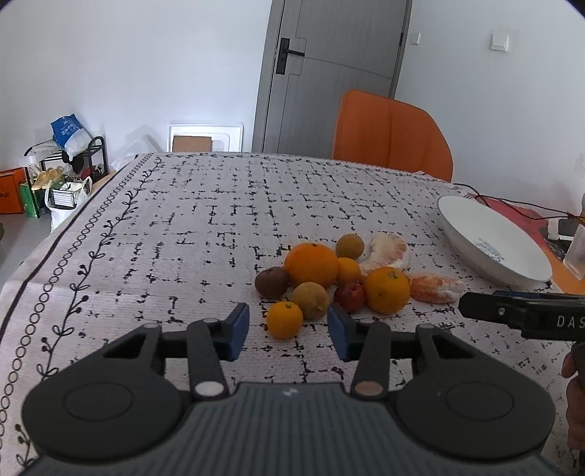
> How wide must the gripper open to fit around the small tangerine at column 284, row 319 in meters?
A gripper closing on the small tangerine at column 284, row 319 needs an opening of about 0.024 metres.
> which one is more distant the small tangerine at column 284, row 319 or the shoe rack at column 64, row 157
Of the small tangerine at column 284, row 319 and the shoe rack at column 64, row 157, the one farther from the camera is the shoe rack.
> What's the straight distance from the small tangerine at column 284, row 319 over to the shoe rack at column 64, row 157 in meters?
The distance separating the small tangerine at column 284, row 319 and the shoe rack at column 64, row 157 is roughly 1.871 metres.
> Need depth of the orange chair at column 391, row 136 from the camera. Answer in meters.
The orange chair at column 391, row 136 lies at roughly 0.790 metres from the camera.
